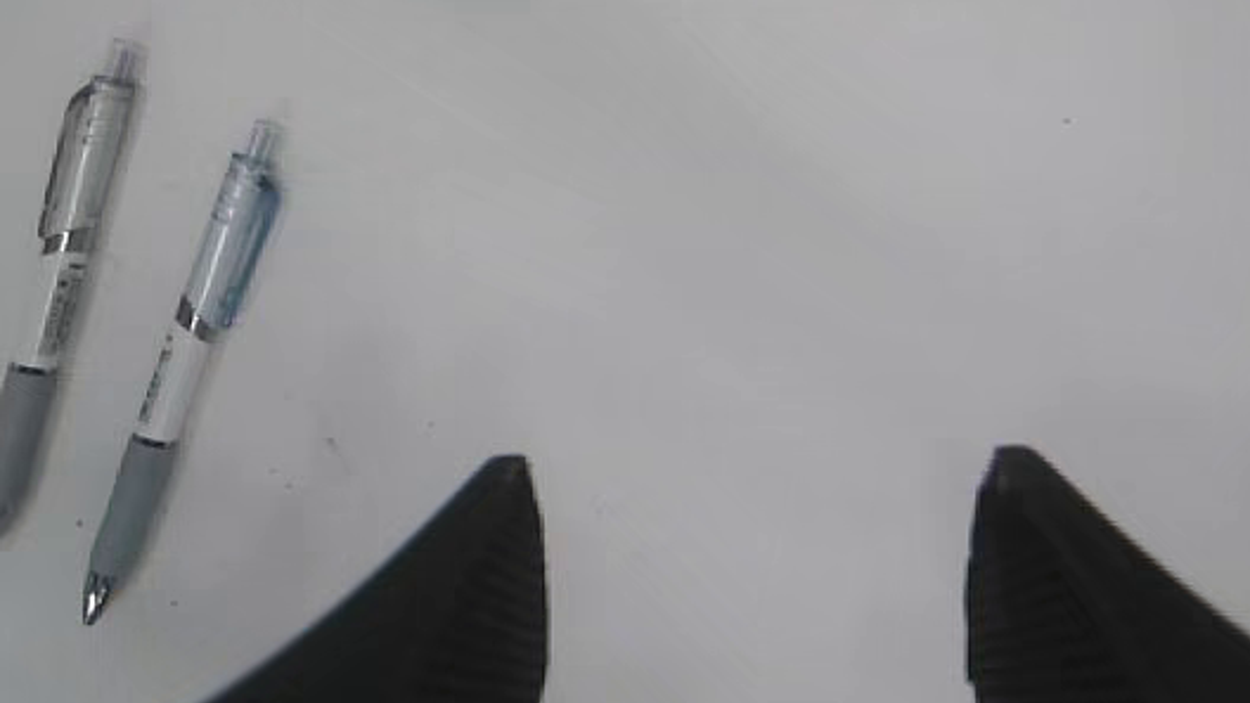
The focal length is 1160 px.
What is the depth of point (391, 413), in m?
0.346
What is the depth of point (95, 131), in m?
0.330
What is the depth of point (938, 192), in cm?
36.0
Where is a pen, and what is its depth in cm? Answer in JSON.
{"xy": [245, 214], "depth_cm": 33.3}
